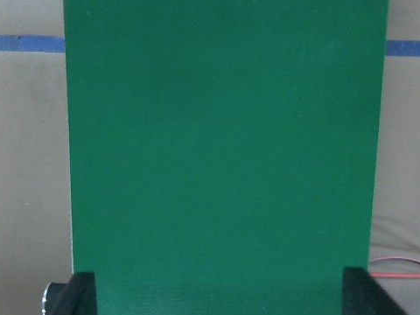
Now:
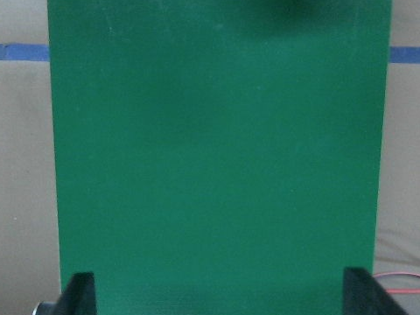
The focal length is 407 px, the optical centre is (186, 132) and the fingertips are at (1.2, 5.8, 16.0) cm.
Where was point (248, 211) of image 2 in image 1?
[249, 202]
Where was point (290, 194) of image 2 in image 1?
[290, 184]
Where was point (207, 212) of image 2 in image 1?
[211, 203]
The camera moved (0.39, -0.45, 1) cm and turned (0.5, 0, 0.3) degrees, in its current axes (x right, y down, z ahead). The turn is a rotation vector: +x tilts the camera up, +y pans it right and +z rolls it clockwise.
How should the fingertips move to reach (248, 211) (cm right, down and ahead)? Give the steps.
Match in image 1: (249, 202)
Lens distortion: small
Without the rotation = (249, 202) rotated by (-0.5, 0, -0.3) degrees = (249, 205)
Disparity in y = 205 - 211 = -6 px, too small to triangulate
Depth ≈ 19.0 cm
Right of the camera = (x - centre x) × depth / focal length = (248 - 186) × 19.0 / 407 = 2.9 cm
Down from the camera = (y - centre y) × depth / focal length = (211 - 132) × 19.0 / 407 = 3.7 cm
Offset = (right, down, depth) - fingertips = (2.9, 3.7, 19.0) - (1.2, 5.8, 16.0) = (1.7, -2.1, 3.0) cm
Would closing now pinch that exact spot? no
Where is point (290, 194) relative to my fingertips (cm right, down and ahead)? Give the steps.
Match in image 1: (290, 184)
Lens distortion: small
Without the rotation = (290, 184) rotated by (-0.5, 0, -0.3) degrees = (290, 187)
Disparity in y = 187 - 194 = -7 px, too small to triangulate
Depth ≈ 18.8 cm
Right of the camera = (x - centre x) × depth / focal length = (290 - 186) × 18.8 / 407 = 4.8 cm
Down from the camera = (y - centre y) × depth / focal length = (194 - 132) × 18.8 / 407 = 2.9 cm
Offset = (right, down, depth) - fingertips = (4.8, 2.9, 18.8) - (1.2, 5.8, 16.0) = (3.6, -2.9, 2.8) cm
Would closing now pinch that exact spot? no
